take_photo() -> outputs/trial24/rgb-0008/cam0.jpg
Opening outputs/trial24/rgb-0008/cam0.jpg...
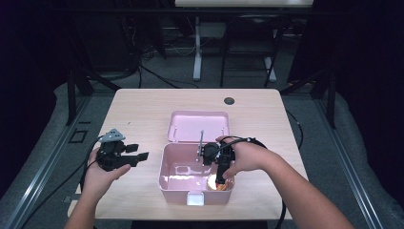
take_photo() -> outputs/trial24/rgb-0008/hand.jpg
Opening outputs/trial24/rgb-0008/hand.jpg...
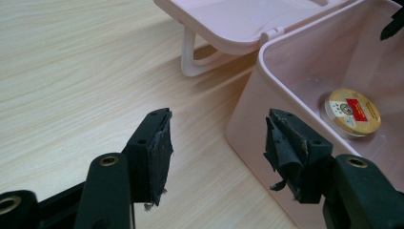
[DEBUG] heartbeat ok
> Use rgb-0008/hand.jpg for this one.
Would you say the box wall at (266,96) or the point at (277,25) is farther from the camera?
the point at (277,25)
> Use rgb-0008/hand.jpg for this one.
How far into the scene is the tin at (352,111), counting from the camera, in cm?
~27 centimetres
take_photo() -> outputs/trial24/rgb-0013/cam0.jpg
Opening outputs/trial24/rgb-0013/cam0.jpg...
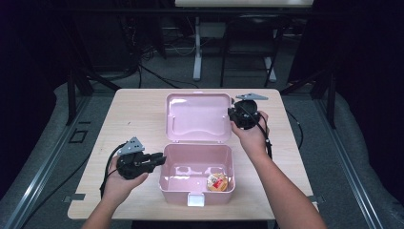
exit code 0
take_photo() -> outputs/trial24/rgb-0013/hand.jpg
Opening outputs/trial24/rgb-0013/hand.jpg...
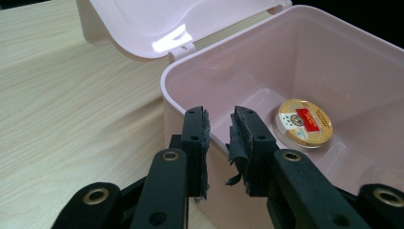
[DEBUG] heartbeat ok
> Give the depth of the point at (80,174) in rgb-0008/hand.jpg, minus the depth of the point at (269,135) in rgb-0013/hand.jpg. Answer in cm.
13 centimetres
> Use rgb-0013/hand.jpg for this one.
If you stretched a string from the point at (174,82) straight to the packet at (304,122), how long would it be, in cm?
~19 centimetres
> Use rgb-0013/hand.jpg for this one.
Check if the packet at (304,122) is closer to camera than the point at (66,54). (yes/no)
yes
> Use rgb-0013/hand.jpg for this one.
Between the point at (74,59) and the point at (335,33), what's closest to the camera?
the point at (335,33)
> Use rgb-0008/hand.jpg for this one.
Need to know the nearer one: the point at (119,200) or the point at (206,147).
the point at (119,200)
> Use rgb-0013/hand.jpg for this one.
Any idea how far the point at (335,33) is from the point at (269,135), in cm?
~21 centimetres
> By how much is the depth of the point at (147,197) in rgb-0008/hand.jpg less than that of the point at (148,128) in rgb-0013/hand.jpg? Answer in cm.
18 centimetres
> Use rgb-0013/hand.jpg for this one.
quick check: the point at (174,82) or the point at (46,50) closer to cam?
the point at (174,82)
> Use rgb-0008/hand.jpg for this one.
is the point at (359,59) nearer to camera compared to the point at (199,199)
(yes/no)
no
